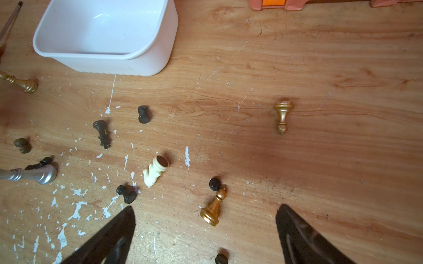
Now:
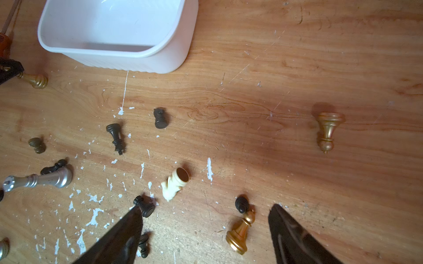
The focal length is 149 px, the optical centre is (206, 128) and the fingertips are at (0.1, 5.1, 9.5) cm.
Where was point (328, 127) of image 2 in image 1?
[282, 113]
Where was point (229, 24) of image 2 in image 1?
[204, 35]
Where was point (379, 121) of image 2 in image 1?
[321, 108]
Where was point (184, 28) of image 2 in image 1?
[165, 35]
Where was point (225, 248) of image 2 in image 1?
[201, 226]
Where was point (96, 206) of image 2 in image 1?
[79, 199]
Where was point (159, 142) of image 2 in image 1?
[142, 135]
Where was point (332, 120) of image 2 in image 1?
[284, 107]
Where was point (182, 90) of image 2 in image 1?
[164, 90]
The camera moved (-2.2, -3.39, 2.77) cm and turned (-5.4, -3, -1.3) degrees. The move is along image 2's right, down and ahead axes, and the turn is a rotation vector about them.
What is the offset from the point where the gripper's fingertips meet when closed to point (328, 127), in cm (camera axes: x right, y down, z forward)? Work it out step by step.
Match in image 1: (282, 113)
Lens distortion: small
Corrected for the turn = (282, 113) rotated by (5.4, 3, 1.3) degrees = (294, 100)
Disparity in x = 294 − 328 = -34 px
Pixels from centre = 294 − 206 = 88 px
Depth = (focal length × move right − pixels from centre × move ahead) ÷ disparity = (149 × (-2.2) − 88 × 2.77) ÷ (-34) = (-327.8 − 243.76) ÷ (-34) = -571.56 ÷ (-34) = 16.8 cm
Right of the camera = (x − centre x) × depth ÷ focal length = (328 − 206) × 16.8 ÷ 149 = 13.8 cm
Down from the camera = (y − centre y) × depth ÷ focal length = (127 − 128) × 16.8 ÷ 149 = -0.1 cm
From the fingertips = (right, down, depth) − fingertips = (13.8, -0.1, 16.8) − (0.1, 5.1, 9.5) = (13.7, -5.2, 7.3) cm
Between the fingers? no
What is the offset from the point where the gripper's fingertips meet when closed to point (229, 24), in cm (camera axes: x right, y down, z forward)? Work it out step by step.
Match in image 1: (204, 35)
Lens distortion: small
Corrected for the turn = (204, 35) rotated by (5.4, 3, 1.3) degrees = (214, 14)
Disparity in x = 214 − 229 = -15 px
Pixels from centre = 214 − 206 = 8 px
Depth = (focal length × move right − pixels from centre × move ahead) ÷ disparity = (149 × (-2.2) − 8 × 2.77) ÷ (-15) = (-327.8 − 22.16) ÷ (-15) = -349.96 ÷ (-15) = 23.3 cm
Right of the camera ≈ 3.5 cm
Down from the camera ≈ -15.3 cm
From the fingertips = (right, down, depth) − fingertips = (3.5, -15.3, 23.3) − (0.1, 5.1, 9.5) = (3.4, -20.4, 13.8) cm
Between the fingers? no
